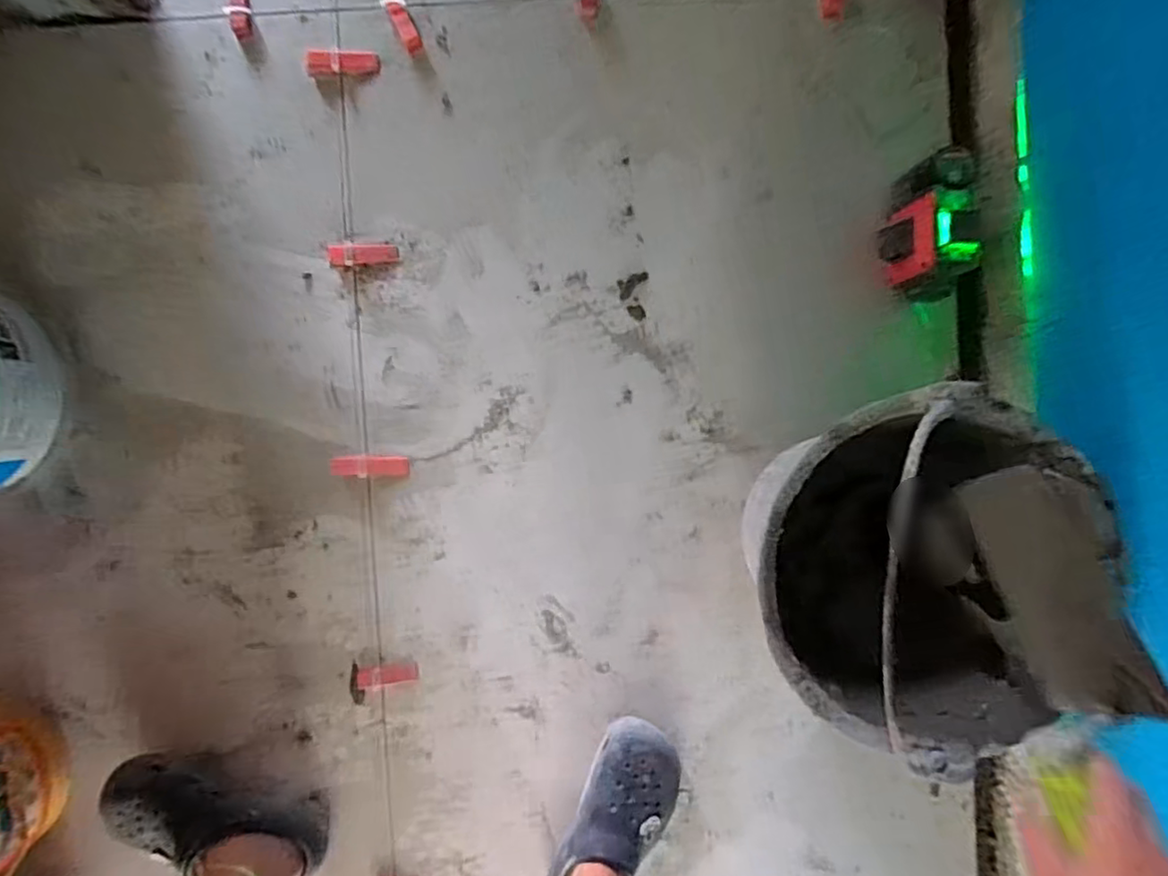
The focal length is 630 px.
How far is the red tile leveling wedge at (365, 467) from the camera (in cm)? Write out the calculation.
Edge pixels: (329, 466), (410, 466)
Physical span: about 10.1 cm
Span in pixels = 410 - 329 = 81 px
Distance = focal length * physical span / span in pixels = 630 * 10.1 / 81 = 78.6 cm
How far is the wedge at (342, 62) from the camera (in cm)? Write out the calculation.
Edge pixels: (304, 63), (381, 63)
Physical span: about 9.3 cm
Span in pixels = 381 - 304 = 77 px
Distance = focal length * physical span / span in pixels = 630 * 9.3 / 77 = 76.1 cm
